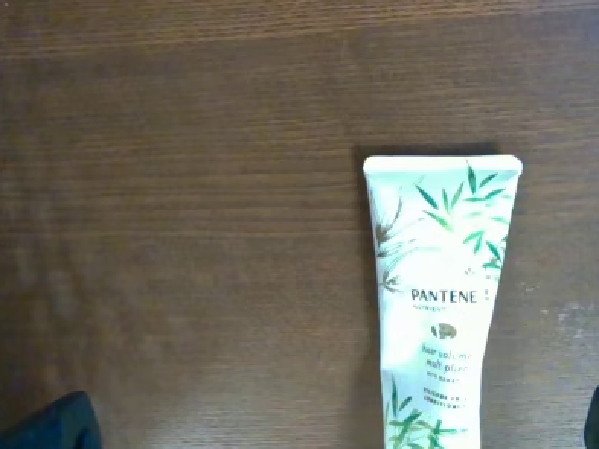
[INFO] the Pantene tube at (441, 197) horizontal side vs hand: right
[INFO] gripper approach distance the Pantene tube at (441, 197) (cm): 15.4
